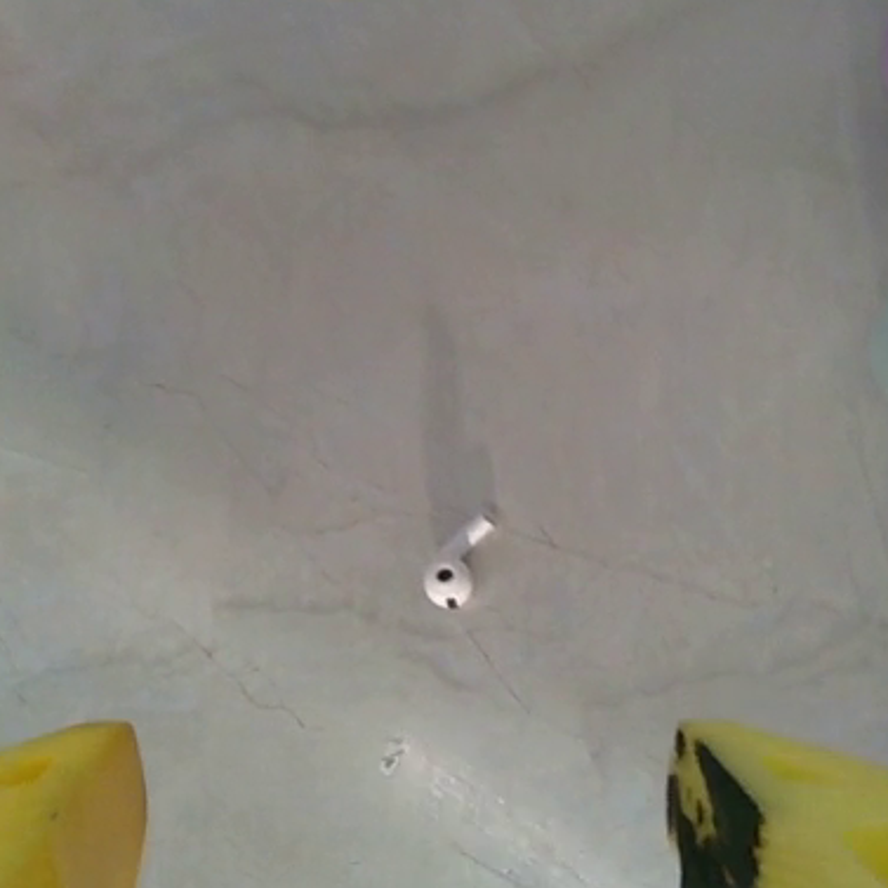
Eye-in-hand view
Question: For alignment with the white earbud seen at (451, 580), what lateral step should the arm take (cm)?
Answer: That's 1.6 centimeters right.

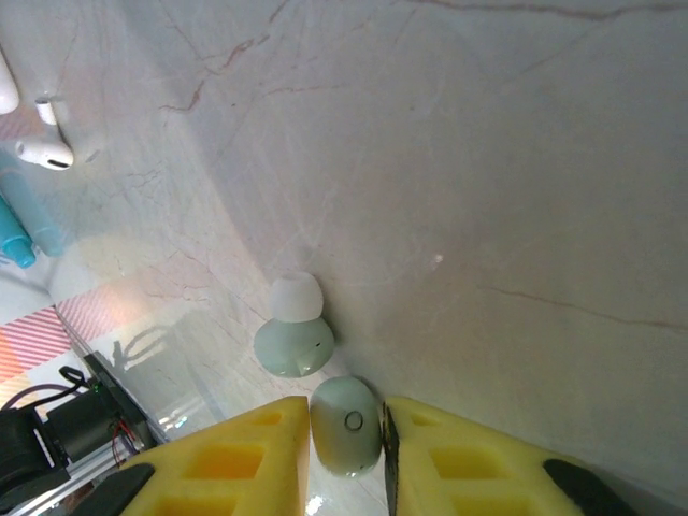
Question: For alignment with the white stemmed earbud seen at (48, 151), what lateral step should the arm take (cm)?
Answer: That's 13.9 centimeters left.

